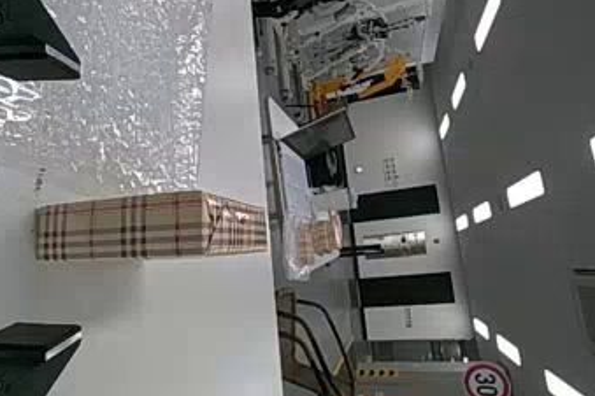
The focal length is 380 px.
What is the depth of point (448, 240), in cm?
619.5
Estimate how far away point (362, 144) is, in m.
6.520
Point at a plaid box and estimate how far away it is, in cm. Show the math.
Location: (134, 226)
Endpoints: (147, 194), (150, 257)
Size in the image = √((150 - 147)² + (257 - 194)²) = 63 px
True size ≈ 3.1 cm
Distance from the camera = focal length · true size / size in the image = 380 · 3.1 / 63 = 18.7 cm
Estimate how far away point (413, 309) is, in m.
6.291
